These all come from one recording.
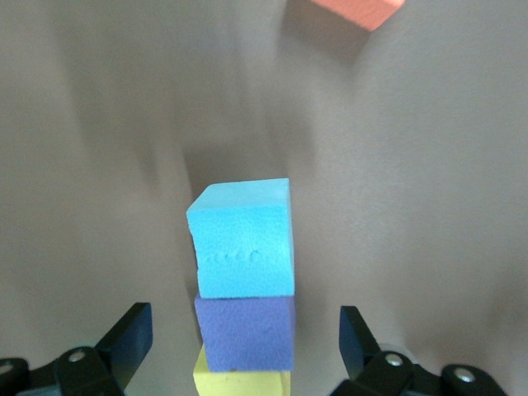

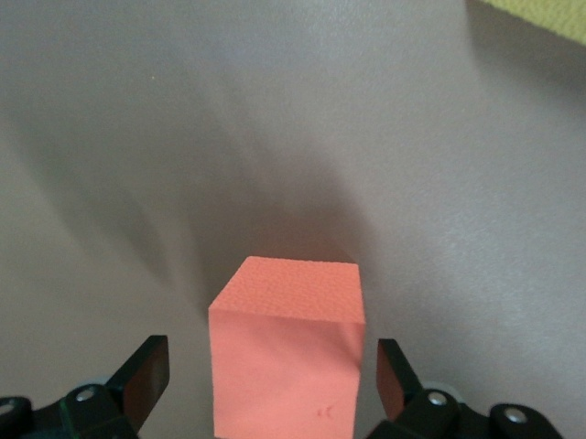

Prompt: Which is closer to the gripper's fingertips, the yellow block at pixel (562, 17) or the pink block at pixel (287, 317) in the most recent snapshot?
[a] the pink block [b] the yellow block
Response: a

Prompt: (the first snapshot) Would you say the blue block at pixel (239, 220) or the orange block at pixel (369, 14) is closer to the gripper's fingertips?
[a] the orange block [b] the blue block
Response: b

